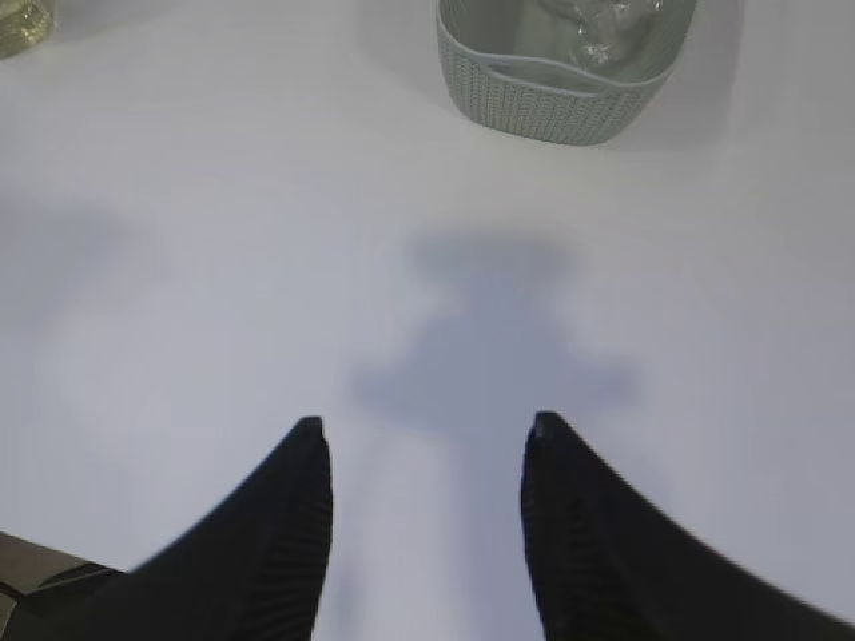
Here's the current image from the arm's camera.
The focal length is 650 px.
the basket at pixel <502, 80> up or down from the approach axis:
Up.
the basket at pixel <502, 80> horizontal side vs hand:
Right.
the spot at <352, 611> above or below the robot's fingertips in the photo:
Below.
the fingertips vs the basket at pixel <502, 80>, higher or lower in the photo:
Lower.
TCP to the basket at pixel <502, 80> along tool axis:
12.0 inches.
